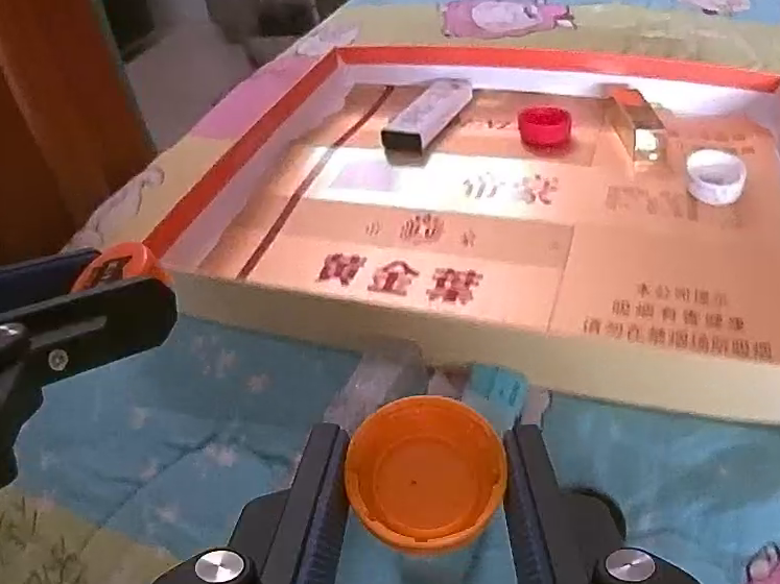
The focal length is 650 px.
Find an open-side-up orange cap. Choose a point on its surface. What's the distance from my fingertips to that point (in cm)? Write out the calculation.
Where the fingertips would meet: pixel (436, 454), depth ≈ 12.9 cm
Open-side-up orange cap: pixel (422, 463), depth ≈ 11.6 cm
Forward = object depth − fingertip depth = 11.6 − 12.9 = -1.3 cm
Right of the fingertips ≈ -0.3 cm
Down from the fingertips ≈ -0.2 cm
Distance = √(forward² + right² + down²) = √((-1.3)² + (-0.3)² + (-0.2)²) = 1.3 cm
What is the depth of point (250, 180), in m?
0.355
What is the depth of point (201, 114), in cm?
196.3
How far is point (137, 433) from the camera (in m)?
0.243
